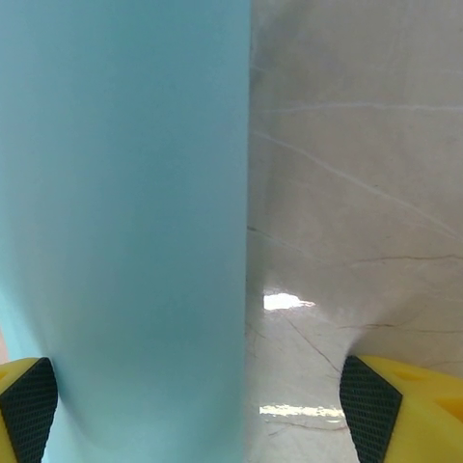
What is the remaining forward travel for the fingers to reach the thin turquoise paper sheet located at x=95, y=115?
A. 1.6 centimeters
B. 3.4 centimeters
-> A
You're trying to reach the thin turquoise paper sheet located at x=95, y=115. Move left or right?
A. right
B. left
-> B
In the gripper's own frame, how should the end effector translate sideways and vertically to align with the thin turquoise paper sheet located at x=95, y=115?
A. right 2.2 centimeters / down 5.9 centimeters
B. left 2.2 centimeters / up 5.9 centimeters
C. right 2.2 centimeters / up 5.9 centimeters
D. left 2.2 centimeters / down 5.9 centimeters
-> B
